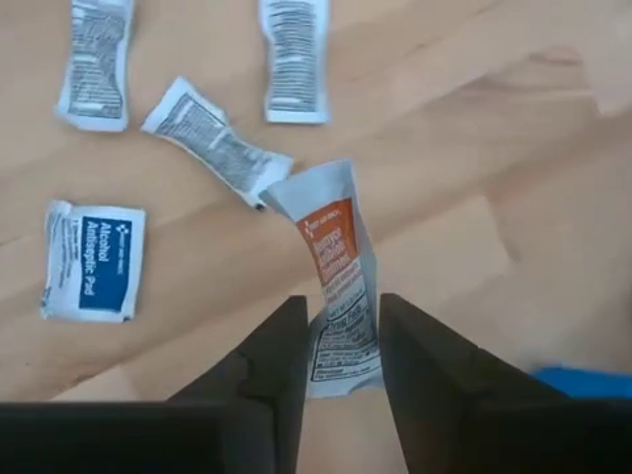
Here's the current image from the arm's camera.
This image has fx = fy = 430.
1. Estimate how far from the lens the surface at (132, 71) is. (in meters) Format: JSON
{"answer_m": 0.180}
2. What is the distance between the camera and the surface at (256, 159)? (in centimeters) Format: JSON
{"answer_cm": 18.8}
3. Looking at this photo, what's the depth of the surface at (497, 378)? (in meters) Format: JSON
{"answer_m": 0.065}
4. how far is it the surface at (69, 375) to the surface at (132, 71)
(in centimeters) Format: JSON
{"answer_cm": 13.5}
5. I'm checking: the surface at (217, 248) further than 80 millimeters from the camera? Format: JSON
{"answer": true}
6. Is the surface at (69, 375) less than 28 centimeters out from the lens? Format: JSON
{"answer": true}
